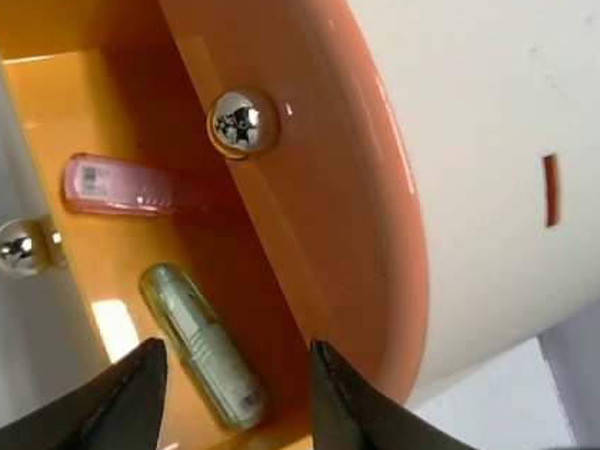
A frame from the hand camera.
width of the metal knob located at (x=242, y=122) in scene ... 2 cm
distance from camera to the pink pen located at (x=99, y=183) ... 25 cm
real distance the metal knob located at (x=242, y=122) to the pink pen located at (x=99, y=183) ... 10 cm
